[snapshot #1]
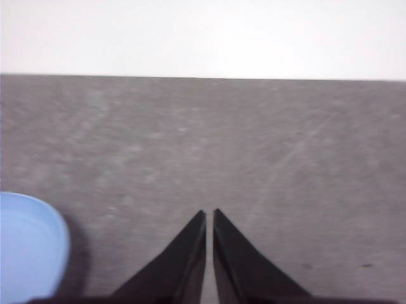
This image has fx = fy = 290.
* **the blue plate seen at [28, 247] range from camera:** 0.262 m
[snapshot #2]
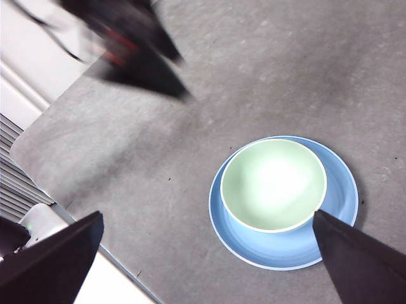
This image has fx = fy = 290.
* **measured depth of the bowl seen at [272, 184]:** 0.428 m
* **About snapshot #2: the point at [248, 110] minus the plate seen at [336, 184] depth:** 0.137 m
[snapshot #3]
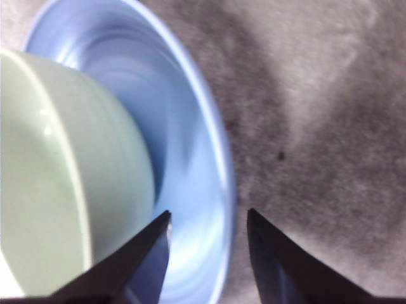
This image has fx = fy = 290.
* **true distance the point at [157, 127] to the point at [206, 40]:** 0.054 m
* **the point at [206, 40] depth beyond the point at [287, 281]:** 0.054 m
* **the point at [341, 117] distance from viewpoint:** 0.101 m
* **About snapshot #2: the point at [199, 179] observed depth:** 0.481 m
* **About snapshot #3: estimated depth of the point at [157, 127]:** 0.158 m
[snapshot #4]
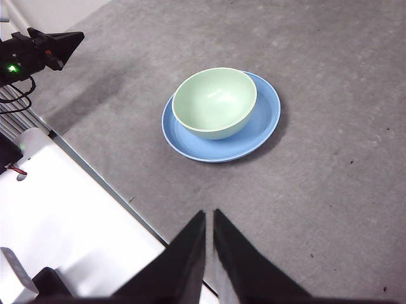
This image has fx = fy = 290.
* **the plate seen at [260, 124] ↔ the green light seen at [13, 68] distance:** 0.398 m
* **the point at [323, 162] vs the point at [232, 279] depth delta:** 0.338 m
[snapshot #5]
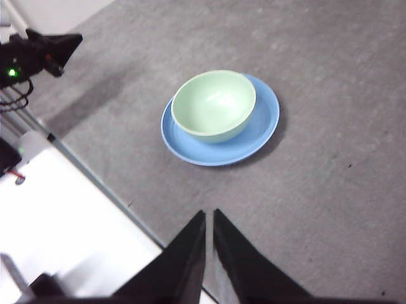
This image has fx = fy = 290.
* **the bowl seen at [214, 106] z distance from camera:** 0.500 m
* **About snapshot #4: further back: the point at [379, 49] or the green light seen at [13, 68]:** The point at [379, 49]
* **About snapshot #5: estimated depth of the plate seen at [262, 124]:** 0.470 m
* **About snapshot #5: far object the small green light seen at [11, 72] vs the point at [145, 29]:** The point at [145, 29]
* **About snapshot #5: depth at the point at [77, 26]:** 0.779 m
